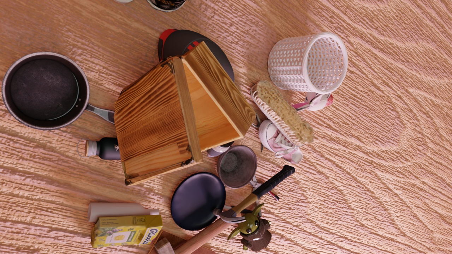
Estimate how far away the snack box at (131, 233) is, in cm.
91.3
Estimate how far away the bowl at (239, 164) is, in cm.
107.4
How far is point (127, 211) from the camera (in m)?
0.903
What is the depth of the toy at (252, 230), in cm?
114.8
